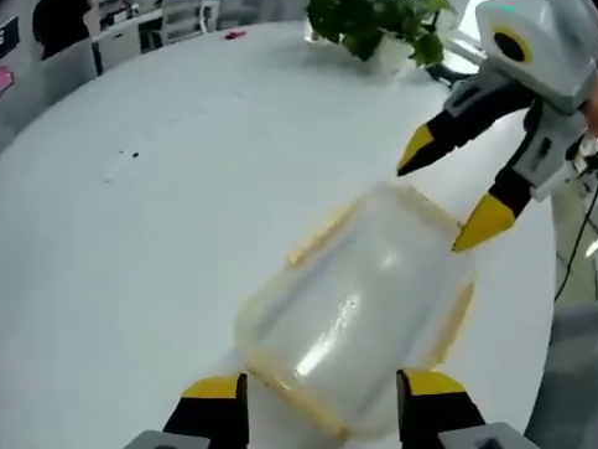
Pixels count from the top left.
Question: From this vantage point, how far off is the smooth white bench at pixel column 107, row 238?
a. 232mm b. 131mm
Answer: a

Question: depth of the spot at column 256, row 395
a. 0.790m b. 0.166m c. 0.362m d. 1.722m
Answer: b

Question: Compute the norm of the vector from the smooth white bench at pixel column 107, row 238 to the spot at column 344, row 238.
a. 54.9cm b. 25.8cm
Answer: b

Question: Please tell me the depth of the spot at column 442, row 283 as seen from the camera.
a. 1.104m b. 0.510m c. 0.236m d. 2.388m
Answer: c

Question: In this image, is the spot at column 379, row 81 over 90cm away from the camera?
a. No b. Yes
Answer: a

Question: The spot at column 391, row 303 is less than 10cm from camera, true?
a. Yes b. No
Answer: b

